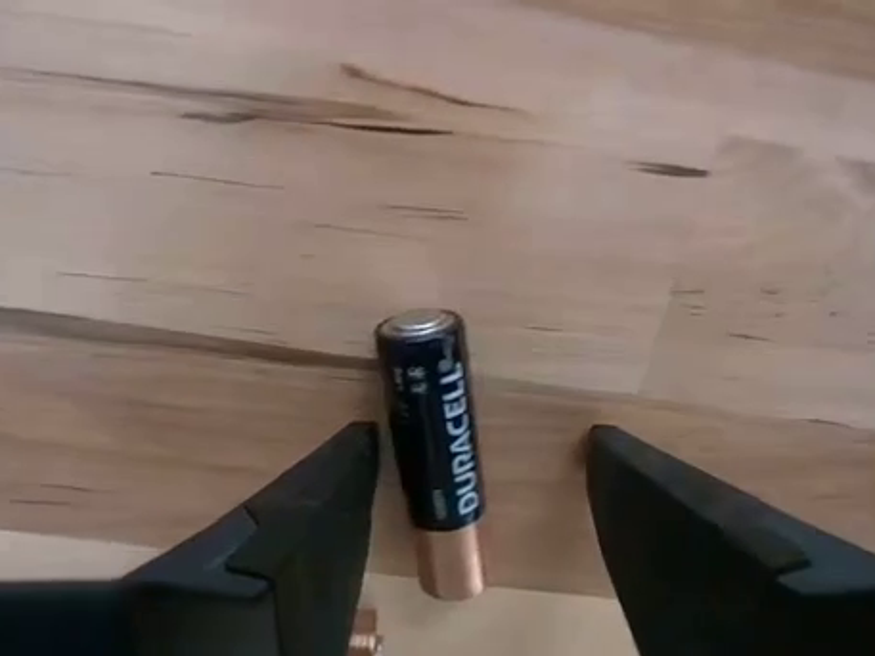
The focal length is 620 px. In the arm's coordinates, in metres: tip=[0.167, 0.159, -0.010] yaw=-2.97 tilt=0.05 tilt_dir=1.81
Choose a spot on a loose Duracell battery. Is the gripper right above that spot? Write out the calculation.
Loose Duracell battery: at (437, 456)
Going straight down, the gripper lands at: (489, 452)
Gap right in the image ≈ -0.009 m
Gap up in the image ≈ 0.006 m
Image right, in the arm's axes = (cos(yaw), sin(yaw)) = (cos(-2.97), sin(-2.97)) = (-0.985, -0.171)
Image up, in the arm's axes = (-sin(yaw), cos(yaw)) = (0.171, -0.985)
Move = gap right × image right + gap up × image up = -0.009 × (-0.985, -0.171) + 0.006 × (0.171, -0.985) = (0.010, -0.004) m
Target = tip + move = (0.167, 0.159) + (0.010, -0.004) = (0.177, 0.155) m
Distance to move = √(0.010² + (-0.004)²) = 0.011 m
Lined up (within 0.02 m)? 0.011 < 0.02, so yes
